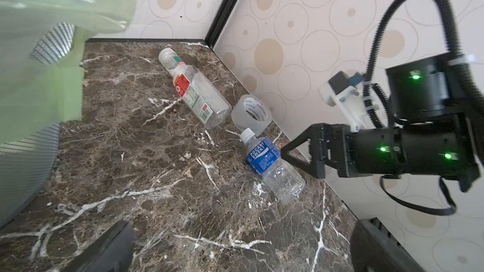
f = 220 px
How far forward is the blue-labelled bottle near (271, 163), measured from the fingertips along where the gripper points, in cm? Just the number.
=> 29
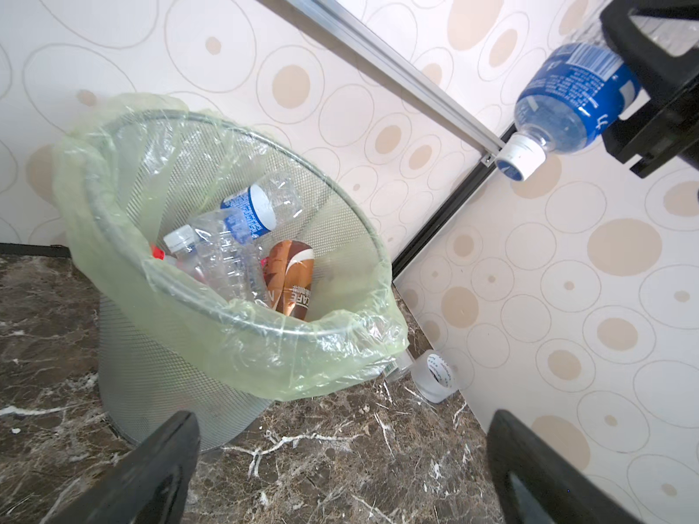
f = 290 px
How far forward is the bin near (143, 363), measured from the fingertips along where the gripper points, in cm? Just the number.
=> 11
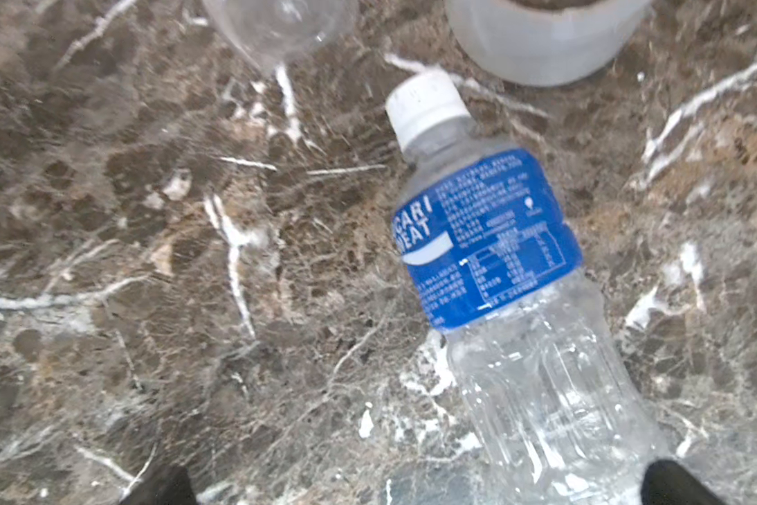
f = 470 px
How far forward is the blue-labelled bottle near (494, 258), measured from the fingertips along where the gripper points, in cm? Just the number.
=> 7
